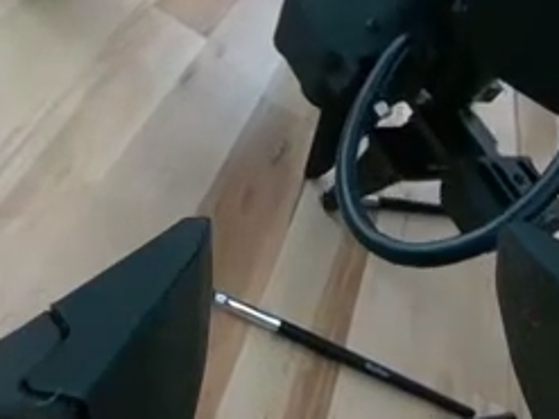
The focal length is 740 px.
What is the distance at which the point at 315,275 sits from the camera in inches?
14.10

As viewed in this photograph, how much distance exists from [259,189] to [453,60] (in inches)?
4.96

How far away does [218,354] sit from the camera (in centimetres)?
30.5

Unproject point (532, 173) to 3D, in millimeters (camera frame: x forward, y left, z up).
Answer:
(324, -113, 16)

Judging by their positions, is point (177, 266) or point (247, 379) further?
point (247, 379)

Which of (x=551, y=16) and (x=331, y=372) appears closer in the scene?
(x=551, y=16)

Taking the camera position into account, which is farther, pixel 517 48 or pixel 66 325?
pixel 517 48

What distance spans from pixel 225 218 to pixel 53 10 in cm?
15.0

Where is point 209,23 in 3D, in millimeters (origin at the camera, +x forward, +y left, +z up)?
(447, 44, 115)

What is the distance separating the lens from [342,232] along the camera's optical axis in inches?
15.19

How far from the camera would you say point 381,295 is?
37.1 cm

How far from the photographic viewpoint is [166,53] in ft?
1.34

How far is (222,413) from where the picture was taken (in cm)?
29.0

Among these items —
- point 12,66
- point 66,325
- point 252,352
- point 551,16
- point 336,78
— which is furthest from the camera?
point 12,66

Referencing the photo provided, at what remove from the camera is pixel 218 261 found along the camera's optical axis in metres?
0.34

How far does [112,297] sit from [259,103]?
0.35m

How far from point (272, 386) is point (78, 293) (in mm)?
236

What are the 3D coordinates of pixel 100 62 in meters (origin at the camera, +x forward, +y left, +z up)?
(0.379, 0.093, 0.077)

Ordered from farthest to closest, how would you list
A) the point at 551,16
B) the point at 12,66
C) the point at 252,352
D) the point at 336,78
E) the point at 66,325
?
the point at 12,66
the point at 252,352
the point at 336,78
the point at 551,16
the point at 66,325

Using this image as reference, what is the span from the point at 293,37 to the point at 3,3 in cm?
16.8

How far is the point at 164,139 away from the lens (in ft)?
1.20

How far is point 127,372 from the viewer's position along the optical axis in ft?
0.23

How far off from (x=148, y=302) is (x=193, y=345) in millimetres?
19
